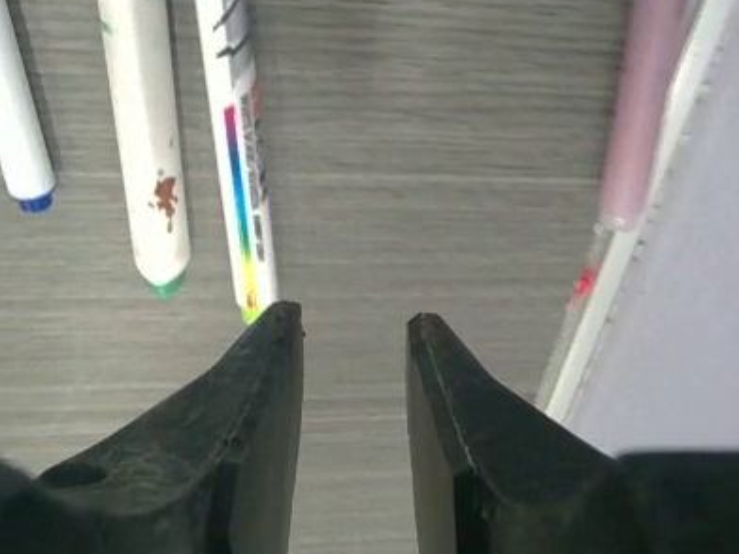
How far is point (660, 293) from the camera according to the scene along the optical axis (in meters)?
0.231

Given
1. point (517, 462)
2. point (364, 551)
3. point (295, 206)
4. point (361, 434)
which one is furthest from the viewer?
point (364, 551)

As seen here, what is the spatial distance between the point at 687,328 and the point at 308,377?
0.350 ft

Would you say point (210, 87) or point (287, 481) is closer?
point (287, 481)

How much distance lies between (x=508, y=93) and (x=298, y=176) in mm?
52

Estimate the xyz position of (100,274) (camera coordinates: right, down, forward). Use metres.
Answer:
(-0.067, -0.001, 0.203)

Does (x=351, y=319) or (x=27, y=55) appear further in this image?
(x=351, y=319)

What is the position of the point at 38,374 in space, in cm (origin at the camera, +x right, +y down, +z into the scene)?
(-9.0, 2.6, 22.4)

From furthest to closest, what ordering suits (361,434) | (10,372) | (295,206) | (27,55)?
(361,434)
(10,372)
(295,206)
(27,55)

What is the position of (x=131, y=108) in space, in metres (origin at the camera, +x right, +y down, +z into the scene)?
(-0.048, -0.034, 0.163)

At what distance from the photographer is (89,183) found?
18.5cm

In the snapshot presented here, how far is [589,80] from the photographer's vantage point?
0.610 feet

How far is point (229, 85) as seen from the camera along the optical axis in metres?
0.163

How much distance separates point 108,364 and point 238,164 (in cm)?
8.2

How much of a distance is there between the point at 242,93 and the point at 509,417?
0.099 meters

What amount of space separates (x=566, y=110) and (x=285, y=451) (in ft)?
0.367

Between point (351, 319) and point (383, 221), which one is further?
point (351, 319)

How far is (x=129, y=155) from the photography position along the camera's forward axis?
0.172 meters

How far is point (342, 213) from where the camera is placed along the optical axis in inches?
7.93

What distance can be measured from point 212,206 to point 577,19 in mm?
94

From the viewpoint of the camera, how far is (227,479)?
0.247ft

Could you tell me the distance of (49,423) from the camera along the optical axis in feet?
0.780

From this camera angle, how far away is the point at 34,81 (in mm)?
167
